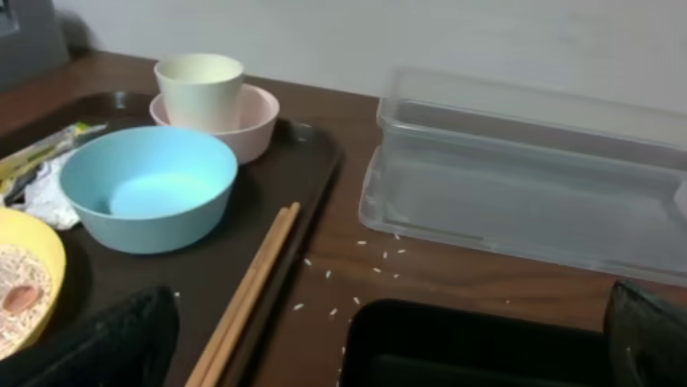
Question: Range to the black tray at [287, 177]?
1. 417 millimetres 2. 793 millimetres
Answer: 1. 417 millimetres

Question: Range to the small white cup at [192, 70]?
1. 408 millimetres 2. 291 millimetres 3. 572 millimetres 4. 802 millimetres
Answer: 1. 408 millimetres

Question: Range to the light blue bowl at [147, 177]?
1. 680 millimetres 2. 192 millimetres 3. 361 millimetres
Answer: 3. 361 millimetres

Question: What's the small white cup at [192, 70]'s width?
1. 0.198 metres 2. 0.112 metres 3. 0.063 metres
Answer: 3. 0.063 metres

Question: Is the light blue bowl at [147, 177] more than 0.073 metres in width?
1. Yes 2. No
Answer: 1. Yes

